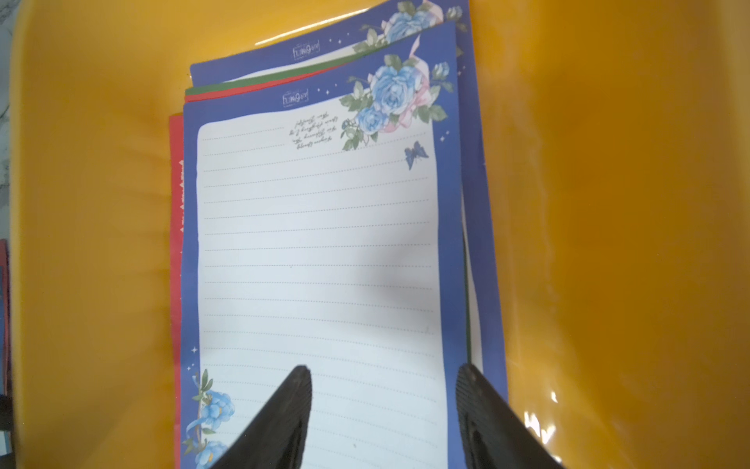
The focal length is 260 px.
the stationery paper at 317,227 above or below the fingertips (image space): above
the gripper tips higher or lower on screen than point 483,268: lower
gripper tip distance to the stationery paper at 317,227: 0.076 m
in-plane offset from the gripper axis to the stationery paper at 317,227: left 0.033 m / up 0.028 m
